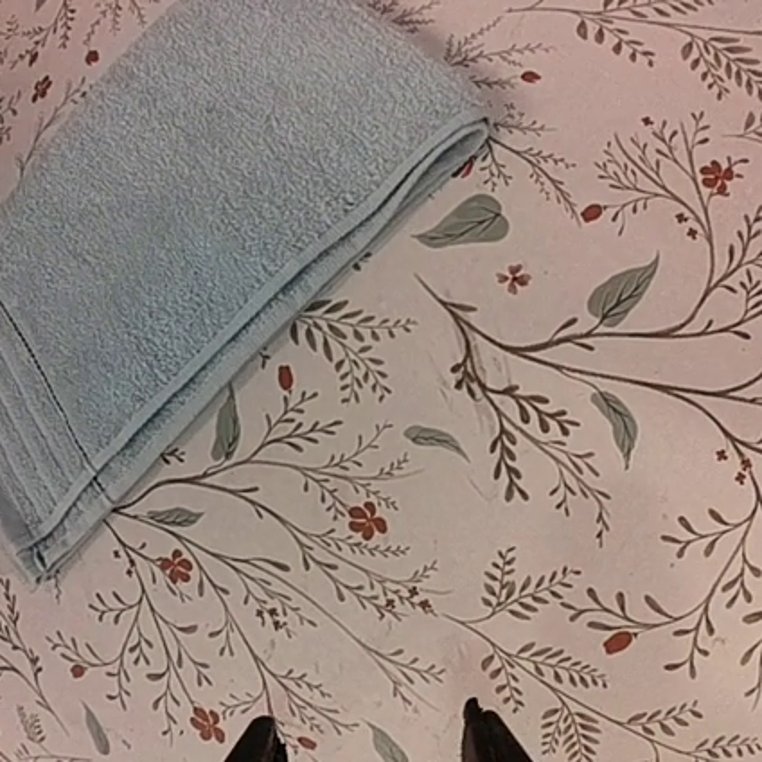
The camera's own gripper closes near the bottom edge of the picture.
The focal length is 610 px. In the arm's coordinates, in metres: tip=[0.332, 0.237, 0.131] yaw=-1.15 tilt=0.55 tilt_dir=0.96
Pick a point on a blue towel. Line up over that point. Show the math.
Blue towel: at (261, 139)
Where the gripper would land: (475, 579)
Gap right in the image ~ -0.079 m
Gap up in the image ~ 0.176 m
Image right, in the arm's axes = (cos(yaw), sin(yaw)) = (cos(-1.15), sin(-1.15)) = (0.408, -0.913)
Image up, in the arm's axes = (-sin(yaw), cos(yaw)) = (0.913, 0.408)
Move = gap right * image right + gap up * image up = -0.079 * (0.408, -0.913) + 0.176 * (0.913, 0.408) = (0.128, 0.144) m
Target = tip + move = (0.332, 0.237) + (0.128, 0.144) = (0.460, 0.381) m
Length of the move = sqrt(0.128**2 + 0.144**2) = 0.193 m
Lined up before moving (within 0.02 m)? 0.193 >= 0.02, so no
